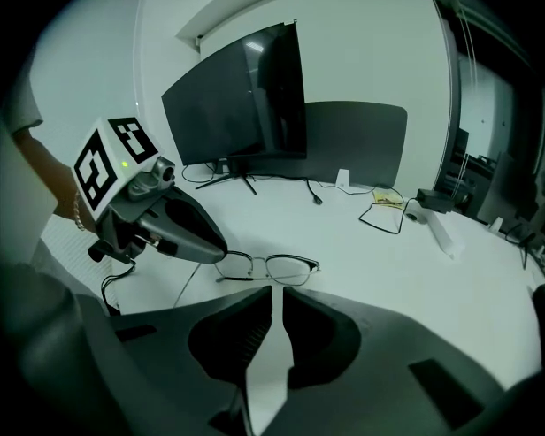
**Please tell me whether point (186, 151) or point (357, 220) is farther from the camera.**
Point (186, 151)

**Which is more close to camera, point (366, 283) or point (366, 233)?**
Point (366, 283)

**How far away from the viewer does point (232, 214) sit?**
Roughly 342 millimetres

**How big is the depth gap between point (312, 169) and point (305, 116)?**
Roughly 154 millimetres

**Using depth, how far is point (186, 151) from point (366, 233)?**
Roughly 749 millimetres

